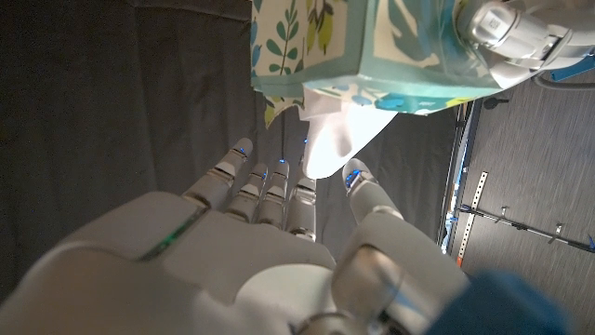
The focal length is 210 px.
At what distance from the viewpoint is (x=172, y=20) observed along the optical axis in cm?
53.1

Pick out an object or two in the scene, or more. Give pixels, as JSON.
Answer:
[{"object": "white tissue", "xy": [337, 140]}]

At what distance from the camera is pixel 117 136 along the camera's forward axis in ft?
1.778

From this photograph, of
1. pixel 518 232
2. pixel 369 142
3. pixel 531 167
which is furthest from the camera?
pixel 518 232

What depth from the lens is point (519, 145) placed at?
126.0 cm

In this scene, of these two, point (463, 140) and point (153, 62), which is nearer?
point (153, 62)

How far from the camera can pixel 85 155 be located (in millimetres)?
531

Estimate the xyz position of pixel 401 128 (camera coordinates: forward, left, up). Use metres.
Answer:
(0.823, -0.396, 0.168)

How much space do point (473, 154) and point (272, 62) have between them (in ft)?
6.092

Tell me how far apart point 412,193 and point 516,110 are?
38.80 inches

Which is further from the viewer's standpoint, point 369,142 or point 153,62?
point 369,142

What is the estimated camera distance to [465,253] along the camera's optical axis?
1.669 meters

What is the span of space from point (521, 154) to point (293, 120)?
1472 millimetres

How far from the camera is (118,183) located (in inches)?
22.17

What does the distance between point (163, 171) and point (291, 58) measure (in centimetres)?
62.4

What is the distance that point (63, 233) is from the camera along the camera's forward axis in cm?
54.9

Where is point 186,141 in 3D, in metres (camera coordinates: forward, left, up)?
(0.593, 0.327, 0.087)

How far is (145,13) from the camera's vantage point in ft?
1.679
